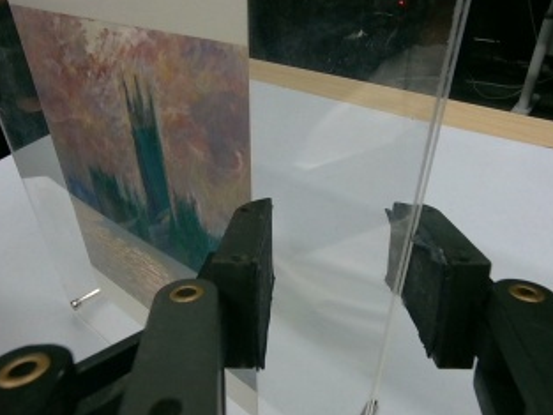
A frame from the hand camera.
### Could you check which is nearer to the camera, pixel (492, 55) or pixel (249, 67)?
Pixel (249, 67).

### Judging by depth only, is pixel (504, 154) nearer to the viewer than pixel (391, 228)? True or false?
False.

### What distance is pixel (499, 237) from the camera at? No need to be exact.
30 centimetres.

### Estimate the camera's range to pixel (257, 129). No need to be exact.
9 centimetres.

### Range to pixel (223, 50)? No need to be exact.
10 centimetres.

